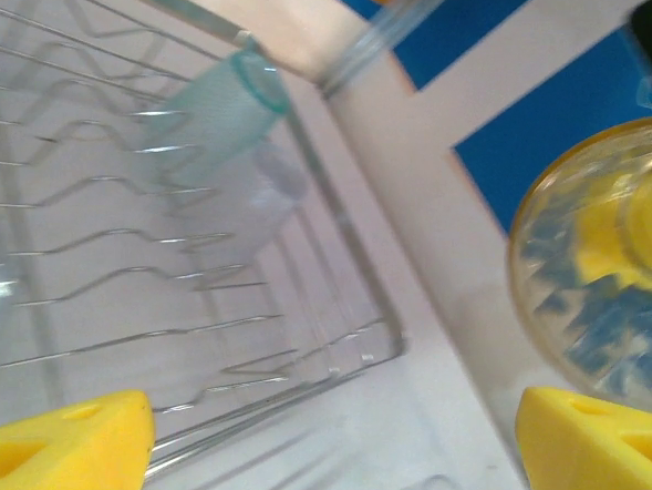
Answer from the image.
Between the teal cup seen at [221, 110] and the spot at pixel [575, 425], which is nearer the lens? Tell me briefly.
That's the spot at pixel [575, 425].
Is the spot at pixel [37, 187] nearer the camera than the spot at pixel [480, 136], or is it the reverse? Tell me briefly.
It's the spot at pixel [37, 187].
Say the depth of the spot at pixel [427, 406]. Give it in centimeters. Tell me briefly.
Estimated at 48.7 centimeters.
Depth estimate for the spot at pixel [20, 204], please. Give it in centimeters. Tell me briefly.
The depth is 26.4 centimeters.
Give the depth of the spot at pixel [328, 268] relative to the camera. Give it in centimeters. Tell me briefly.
Around 48.6 centimeters.
